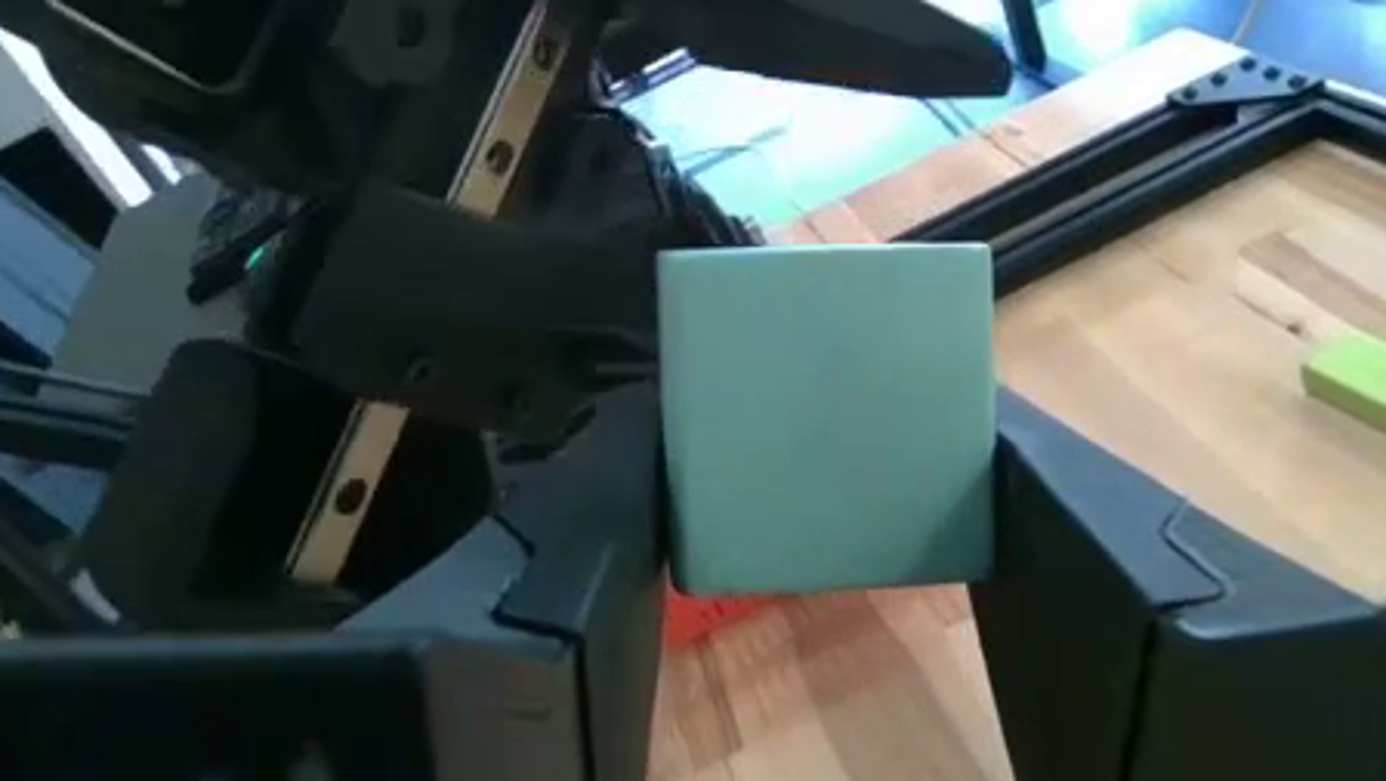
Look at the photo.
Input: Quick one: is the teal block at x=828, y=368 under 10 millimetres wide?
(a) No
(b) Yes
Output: a
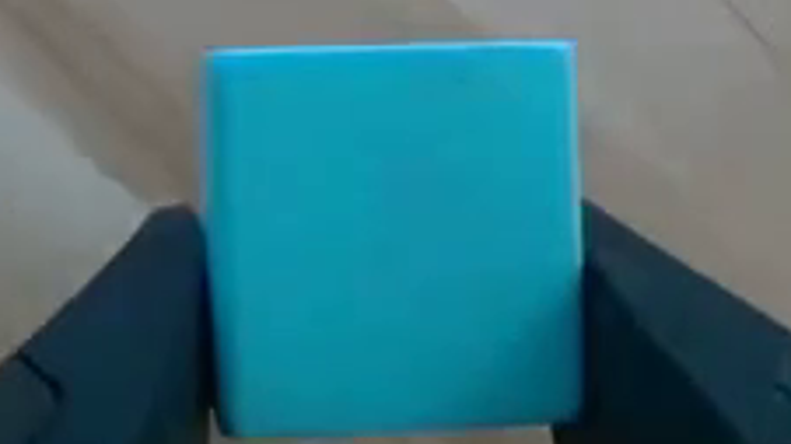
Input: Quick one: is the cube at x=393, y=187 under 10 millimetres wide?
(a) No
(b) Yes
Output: a
